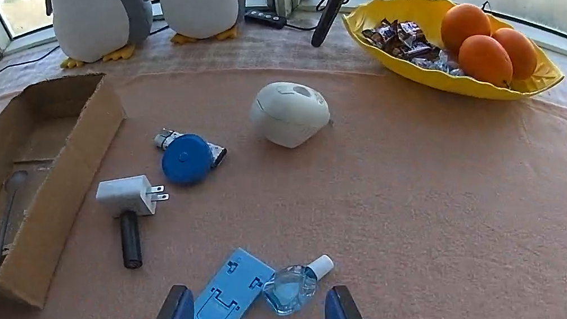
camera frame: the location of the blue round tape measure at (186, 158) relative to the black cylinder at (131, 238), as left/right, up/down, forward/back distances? right by 41 millimeters, then up by 71 millimeters, then forward by 34 millimeters
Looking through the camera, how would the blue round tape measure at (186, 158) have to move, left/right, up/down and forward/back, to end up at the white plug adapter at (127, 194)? left by 45 millimeters, then down by 34 millimeters, then back by 33 millimeters
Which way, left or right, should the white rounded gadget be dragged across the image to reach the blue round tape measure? left
